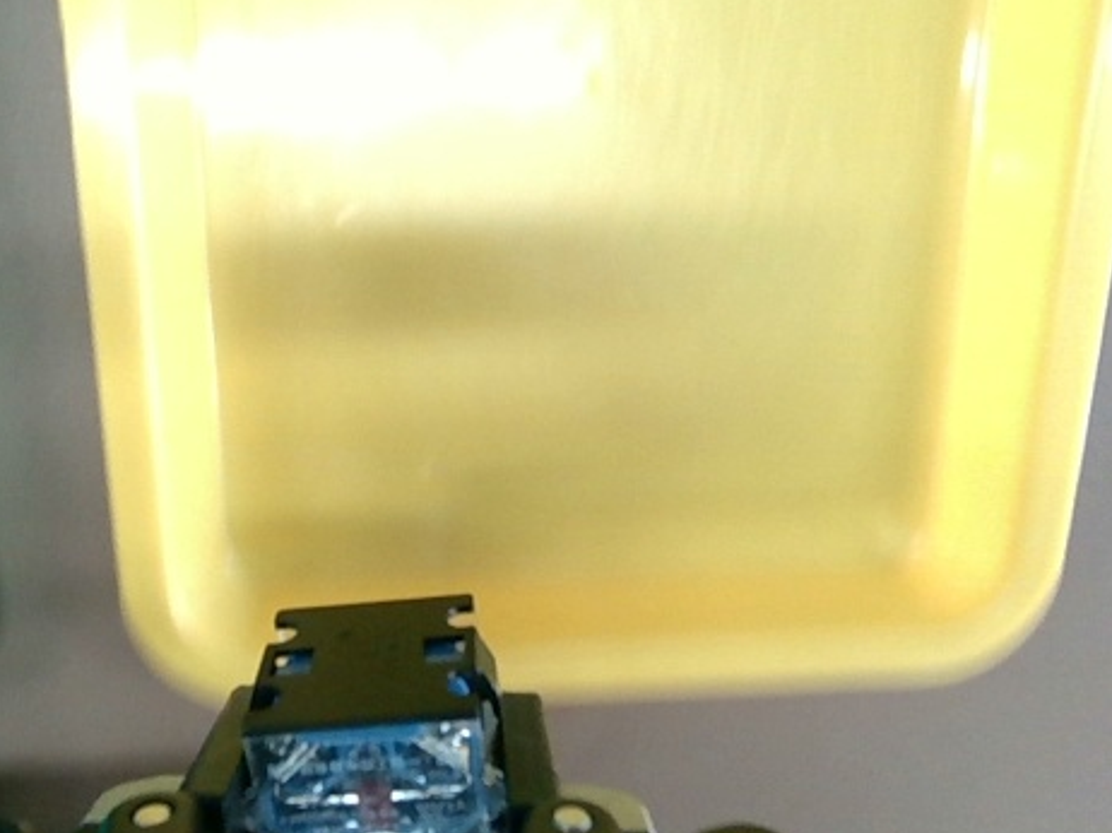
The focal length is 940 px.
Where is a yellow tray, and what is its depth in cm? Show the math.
Pixel: (600, 217)
Edge pixels: (90, 262), (1110, 262)
Apparent size = 1110 − 90 = 1020 px
Actual size ≈ 26.5 cm
Depth = focal length × actual size ÷ apparent size = 940 × 26.5 ÷ 1020 = 24.4 cm
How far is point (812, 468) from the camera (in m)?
0.281
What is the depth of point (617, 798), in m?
0.167
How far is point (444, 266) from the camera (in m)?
0.259
